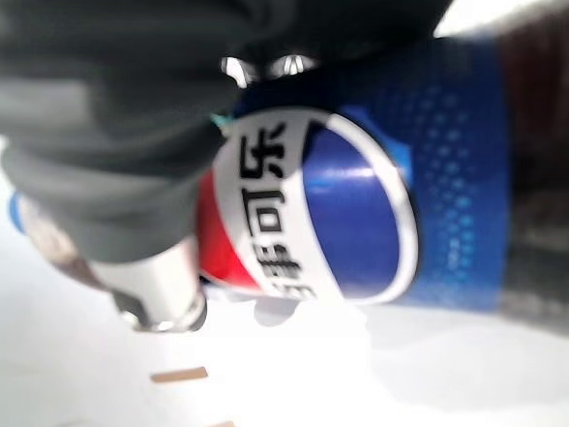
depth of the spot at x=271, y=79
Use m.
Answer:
0.091
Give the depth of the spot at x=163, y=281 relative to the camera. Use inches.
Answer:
3.0
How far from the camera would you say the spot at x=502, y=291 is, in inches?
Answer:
2.9
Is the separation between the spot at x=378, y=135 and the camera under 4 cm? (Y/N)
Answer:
N
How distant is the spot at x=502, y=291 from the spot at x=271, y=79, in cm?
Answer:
8.1
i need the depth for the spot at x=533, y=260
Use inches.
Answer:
2.5
